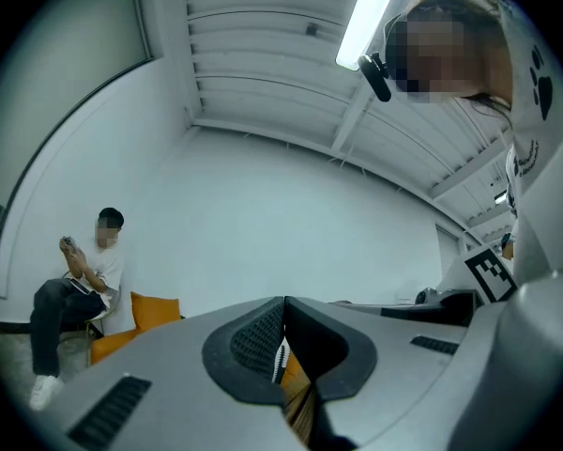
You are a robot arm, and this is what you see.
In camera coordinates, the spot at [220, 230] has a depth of 1.27 metres.
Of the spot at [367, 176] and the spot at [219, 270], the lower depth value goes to the spot at [219, 270].
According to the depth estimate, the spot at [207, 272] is 1.10 metres from the camera.
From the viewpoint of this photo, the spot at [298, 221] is 1.44 metres away.
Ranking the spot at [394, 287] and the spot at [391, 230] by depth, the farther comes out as the spot at [391, 230].
